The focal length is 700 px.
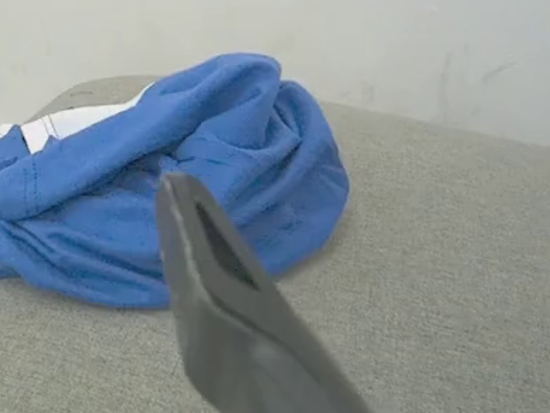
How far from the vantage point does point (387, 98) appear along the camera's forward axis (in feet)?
2.322

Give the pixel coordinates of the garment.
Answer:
(139,199)

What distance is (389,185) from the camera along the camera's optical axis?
45.0 cm

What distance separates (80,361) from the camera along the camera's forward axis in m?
0.307

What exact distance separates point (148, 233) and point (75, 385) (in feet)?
0.235

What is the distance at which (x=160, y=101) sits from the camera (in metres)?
0.335

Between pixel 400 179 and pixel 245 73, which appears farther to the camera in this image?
pixel 400 179

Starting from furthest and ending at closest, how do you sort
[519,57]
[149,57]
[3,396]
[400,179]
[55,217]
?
[149,57]
[519,57]
[400,179]
[55,217]
[3,396]

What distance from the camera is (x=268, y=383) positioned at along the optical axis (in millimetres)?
75

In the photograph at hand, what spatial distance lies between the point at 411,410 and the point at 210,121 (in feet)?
0.453

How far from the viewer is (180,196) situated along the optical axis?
0.097 m

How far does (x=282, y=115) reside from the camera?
365mm

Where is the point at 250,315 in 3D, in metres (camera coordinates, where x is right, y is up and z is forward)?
(-0.003, -0.012, 0.081)

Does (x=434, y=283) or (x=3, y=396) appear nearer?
(x=3, y=396)

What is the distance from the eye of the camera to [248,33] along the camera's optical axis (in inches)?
27.29

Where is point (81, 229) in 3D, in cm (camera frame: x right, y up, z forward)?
(-8.8, -1.3, 32.7)

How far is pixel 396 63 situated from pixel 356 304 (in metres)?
0.380

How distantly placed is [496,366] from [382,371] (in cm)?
4.7
